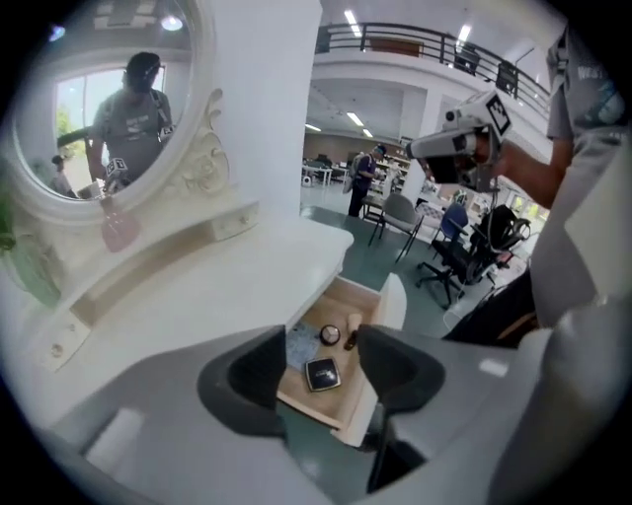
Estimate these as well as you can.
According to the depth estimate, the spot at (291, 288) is 321 mm from the camera.
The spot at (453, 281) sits 1410 mm from the camera.
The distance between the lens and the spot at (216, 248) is 386 mm.
